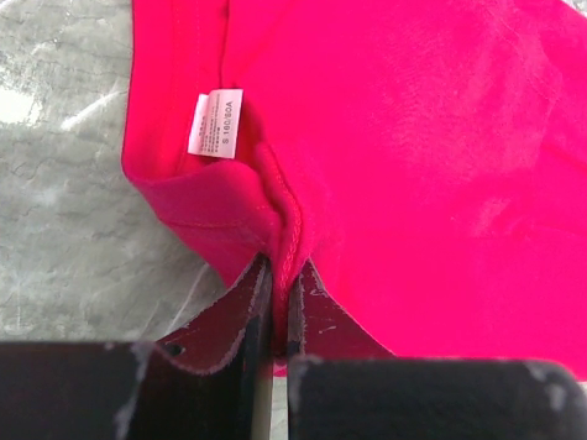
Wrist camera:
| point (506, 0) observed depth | 0.265 m |
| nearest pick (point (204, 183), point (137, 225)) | point (204, 183) |
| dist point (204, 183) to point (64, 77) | 0.067 m |
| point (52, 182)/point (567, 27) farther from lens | point (567, 27) |
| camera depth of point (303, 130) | 0.219 m |
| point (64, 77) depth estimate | 0.176 m |
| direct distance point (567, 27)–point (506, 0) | 0.061 m |
